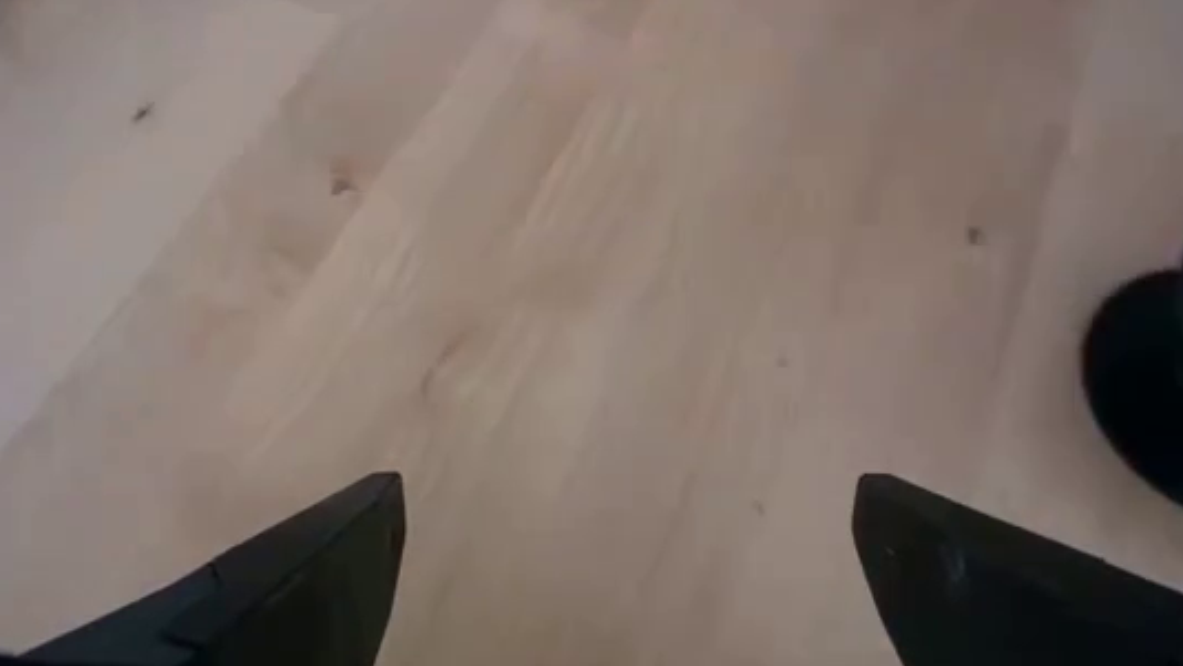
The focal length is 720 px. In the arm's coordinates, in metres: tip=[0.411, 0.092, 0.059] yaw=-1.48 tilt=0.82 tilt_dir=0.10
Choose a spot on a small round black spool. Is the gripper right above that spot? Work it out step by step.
Small round black spool: pixel (1177, 335)
Where the gripper would land: (613, 583)
Error right in the image ≈ 0.122 m
Error up in the image ≈ 0.045 m
Image right, in the arm's axes = (cos(yaw), sin(yaw)) = (cos(-1.48), sin(-1.48)) = (0.091, -0.996)
Image up, in the arm's axes = (-sin(yaw), cos(yaw)) = (0.996, 0.091)
Move = error right × image right + error up × image up = 0.122 × (0.091, -0.996) + 0.045 × (0.996, 0.091) = (0.056, -0.117) m
New position = tip + move = (0.411, 0.092) + (0.056, -0.117) = (0.467, -0.025) m
Distance to move = √(0.056² + (-0.117)²) = 0.130 m
Lined up (within 0.02 m)? 0.130 ≥ 0.02, so no
